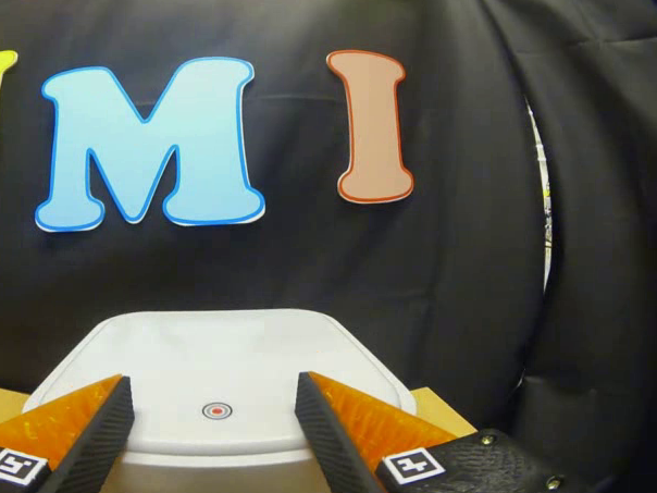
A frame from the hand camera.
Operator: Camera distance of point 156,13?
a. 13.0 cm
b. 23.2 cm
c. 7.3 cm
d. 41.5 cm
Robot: d
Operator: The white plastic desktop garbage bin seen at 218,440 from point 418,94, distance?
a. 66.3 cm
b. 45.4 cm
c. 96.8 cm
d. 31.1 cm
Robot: a
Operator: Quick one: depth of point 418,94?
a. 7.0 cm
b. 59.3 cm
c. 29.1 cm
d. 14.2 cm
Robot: b
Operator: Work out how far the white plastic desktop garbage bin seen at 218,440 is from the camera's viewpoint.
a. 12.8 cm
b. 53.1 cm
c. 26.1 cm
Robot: a
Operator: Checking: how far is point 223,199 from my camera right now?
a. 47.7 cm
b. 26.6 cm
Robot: a
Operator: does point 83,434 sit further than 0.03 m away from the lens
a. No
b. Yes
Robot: b
